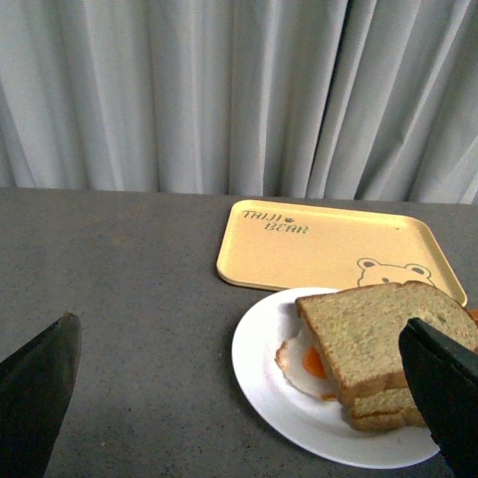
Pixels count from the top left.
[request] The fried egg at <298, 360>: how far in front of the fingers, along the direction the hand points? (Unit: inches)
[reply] 8.1 inches
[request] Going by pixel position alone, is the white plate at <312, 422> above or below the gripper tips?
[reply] below
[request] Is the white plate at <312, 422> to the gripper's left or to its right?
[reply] right
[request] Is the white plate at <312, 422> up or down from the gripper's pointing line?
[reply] down
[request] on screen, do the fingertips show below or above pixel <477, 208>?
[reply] below
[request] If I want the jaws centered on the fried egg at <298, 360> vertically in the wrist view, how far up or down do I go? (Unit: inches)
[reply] 8.9 inches down
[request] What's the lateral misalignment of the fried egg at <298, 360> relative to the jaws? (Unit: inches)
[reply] 3.4 inches to the right
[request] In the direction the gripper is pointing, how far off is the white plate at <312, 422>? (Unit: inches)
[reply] 5.5 inches
